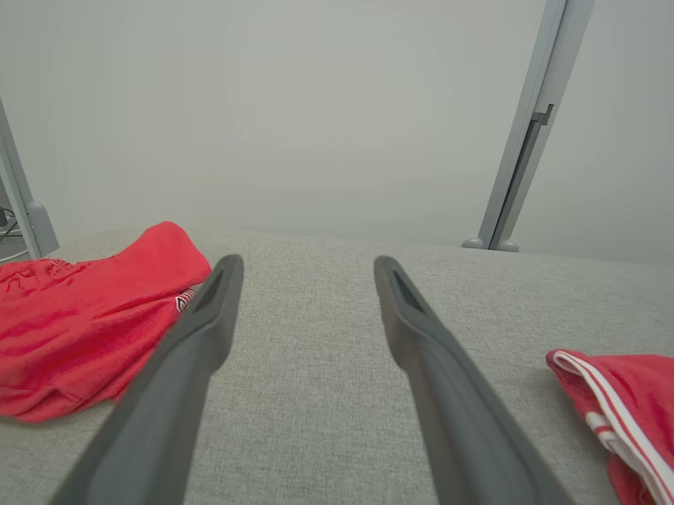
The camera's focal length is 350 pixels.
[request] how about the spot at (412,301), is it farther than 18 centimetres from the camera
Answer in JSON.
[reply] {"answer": false}
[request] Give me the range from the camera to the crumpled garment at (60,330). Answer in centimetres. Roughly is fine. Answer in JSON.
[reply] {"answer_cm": 20}
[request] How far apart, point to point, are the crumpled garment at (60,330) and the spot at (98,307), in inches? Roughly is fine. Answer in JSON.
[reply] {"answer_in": 1}
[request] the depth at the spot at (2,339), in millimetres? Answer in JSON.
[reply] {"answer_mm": 190}
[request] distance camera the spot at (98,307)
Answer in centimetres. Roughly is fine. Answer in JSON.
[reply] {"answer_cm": 21}
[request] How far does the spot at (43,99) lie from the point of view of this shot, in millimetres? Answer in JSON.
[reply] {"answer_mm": 619}
